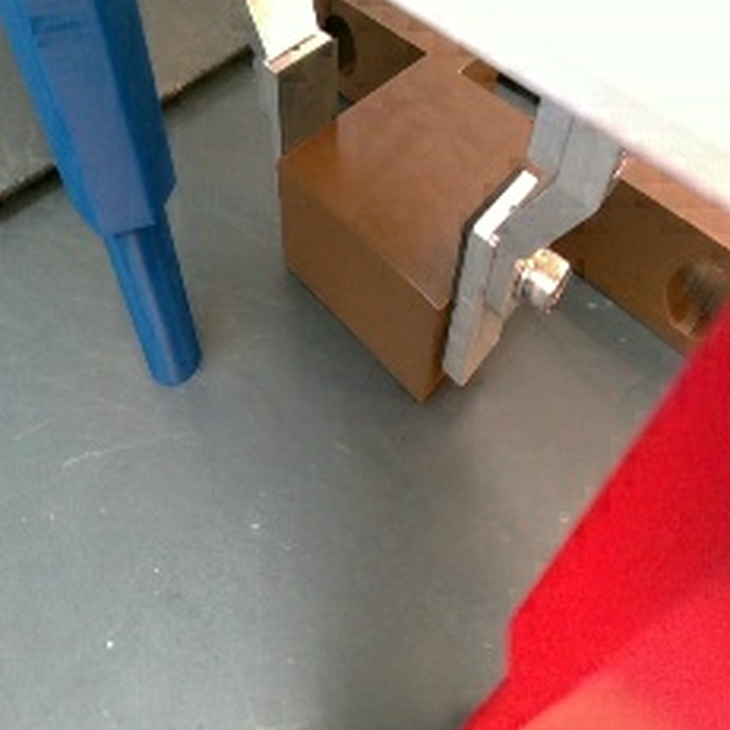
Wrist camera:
Find a blue peg and give the pixel.
=> (112, 153)
Tell me the distance between the spot at pixel (551, 456) and the spot at pixel (30, 535).
=> Around 134 mm
